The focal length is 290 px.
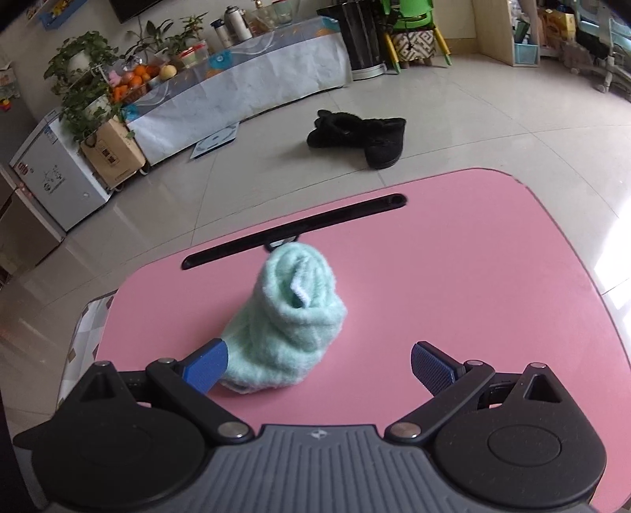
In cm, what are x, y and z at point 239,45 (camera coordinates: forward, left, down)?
(106.8, 38.4, -110.8)

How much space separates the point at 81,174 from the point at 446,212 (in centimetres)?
186.2

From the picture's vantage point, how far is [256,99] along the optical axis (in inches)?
51.50

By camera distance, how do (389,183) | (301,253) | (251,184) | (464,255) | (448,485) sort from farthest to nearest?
(251,184)
(389,183)
(464,255)
(301,253)
(448,485)

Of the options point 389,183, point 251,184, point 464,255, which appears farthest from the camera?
point 251,184

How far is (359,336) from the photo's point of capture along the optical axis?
234 millimetres

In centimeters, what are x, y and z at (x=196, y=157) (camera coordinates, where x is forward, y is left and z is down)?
(128.5, 60.1, -57.6)

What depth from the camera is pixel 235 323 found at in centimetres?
24.1

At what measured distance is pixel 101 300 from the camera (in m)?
0.842

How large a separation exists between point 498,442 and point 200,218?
3.302ft

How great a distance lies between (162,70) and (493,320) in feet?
5.722

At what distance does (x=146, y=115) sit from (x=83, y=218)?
32.48 inches

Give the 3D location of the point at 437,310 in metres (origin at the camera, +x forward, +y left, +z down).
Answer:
(0.224, -0.096, 0.030)

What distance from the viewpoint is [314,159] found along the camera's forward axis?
924mm

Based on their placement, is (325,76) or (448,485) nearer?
(448,485)

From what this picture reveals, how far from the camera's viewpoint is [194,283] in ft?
1.099

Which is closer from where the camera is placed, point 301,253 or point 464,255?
point 301,253

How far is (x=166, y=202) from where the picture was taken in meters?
1.097

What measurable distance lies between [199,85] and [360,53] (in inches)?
33.39

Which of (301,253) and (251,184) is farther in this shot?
(251,184)

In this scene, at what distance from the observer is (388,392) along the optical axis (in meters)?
0.199

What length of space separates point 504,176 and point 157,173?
160.3 cm

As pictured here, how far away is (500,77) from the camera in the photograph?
40.85 inches
